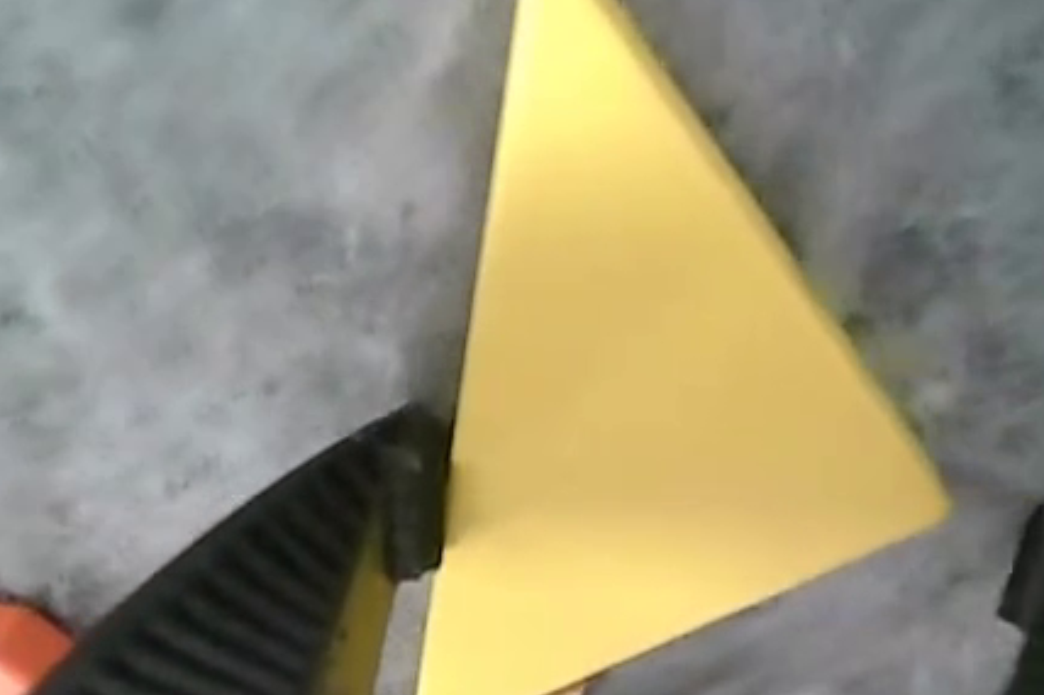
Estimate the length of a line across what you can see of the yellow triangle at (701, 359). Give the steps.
Real size ≈ 3.8 cm
Opposite edges: (469, 327), (878, 384)
Size in the image = √((878 - 469)² + (384 - 327)²) = 413 px
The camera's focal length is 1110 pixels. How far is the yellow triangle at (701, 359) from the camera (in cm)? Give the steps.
Distance = focal length · real size / size in the image = 1110 · 3.8 / 413 = 10.2 cm
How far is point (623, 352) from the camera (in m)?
0.103
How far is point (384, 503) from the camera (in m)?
0.107
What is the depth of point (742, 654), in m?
0.128
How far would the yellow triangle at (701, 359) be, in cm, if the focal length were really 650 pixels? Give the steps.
Distance = focal length · real size / size in the image = 650 · 3.8 / 413 = 6.0 cm
